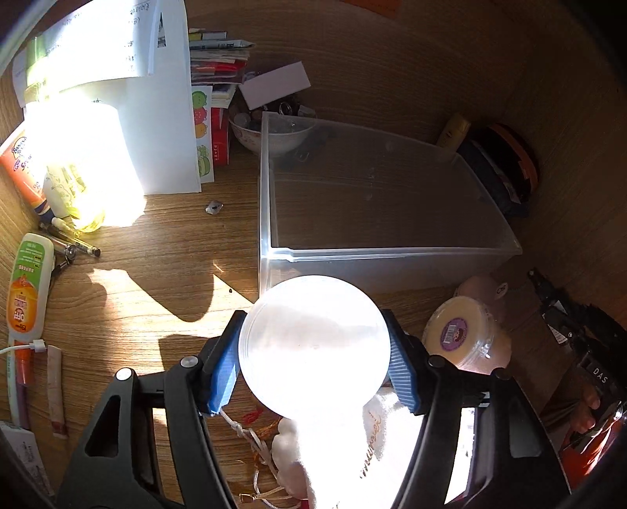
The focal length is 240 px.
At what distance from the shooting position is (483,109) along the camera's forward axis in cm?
33.0

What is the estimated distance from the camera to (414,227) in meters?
0.27

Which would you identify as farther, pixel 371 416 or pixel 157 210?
pixel 157 210

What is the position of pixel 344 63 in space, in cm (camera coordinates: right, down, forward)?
(4.2, -26.1, 25.1)

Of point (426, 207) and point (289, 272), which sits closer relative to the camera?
point (289, 272)

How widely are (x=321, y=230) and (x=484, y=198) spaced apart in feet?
0.65

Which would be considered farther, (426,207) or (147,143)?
(426,207)

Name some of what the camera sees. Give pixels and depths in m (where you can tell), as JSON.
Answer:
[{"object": "white round jar", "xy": [314, 345], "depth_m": 0.089}, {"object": "clear plastic bin", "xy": [384, 219]}]

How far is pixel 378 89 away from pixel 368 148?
0.14 meters

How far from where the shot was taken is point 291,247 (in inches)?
8.44

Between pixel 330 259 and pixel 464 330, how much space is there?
11.6 cm

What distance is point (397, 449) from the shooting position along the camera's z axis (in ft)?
0.42

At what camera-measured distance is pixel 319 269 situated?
144 millimetres

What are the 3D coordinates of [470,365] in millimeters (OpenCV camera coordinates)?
(113, 80, 132)

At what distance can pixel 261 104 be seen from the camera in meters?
0.22

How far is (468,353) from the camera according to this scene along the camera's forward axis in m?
0.13

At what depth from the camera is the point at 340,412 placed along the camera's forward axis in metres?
0.08

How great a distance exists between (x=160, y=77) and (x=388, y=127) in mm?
355
